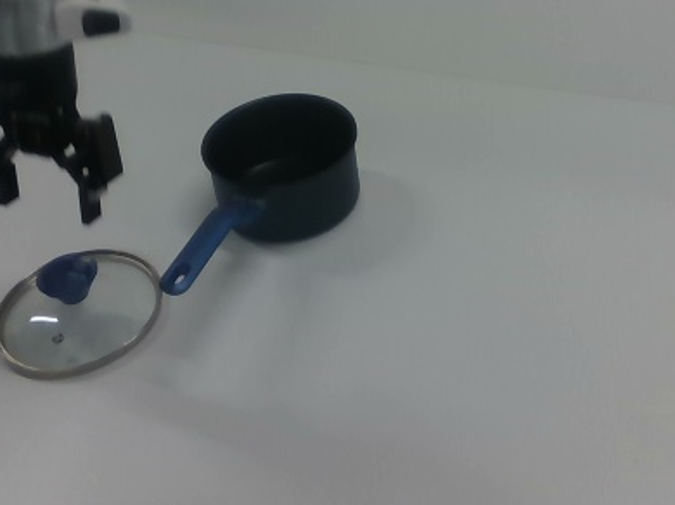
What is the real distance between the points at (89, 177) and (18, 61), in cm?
12.1
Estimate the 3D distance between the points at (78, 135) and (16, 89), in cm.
8.1
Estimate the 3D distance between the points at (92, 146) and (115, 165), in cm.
3.3
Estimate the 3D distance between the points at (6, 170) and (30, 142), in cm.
5.8
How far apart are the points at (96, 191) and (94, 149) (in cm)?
5.4
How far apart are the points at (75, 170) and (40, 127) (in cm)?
4.8
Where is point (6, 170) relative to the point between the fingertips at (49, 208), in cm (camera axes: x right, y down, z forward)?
-4.0, -3.5, 0.2
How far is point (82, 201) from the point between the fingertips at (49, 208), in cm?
5.4
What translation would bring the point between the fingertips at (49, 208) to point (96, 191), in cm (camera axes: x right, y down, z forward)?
4.9, -1.8, -3.1
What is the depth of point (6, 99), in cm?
88.4
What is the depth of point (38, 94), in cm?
88.2
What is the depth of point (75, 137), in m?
0.94
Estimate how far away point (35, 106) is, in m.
0.89
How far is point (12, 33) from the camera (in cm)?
85.1
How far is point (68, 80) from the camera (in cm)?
90.0
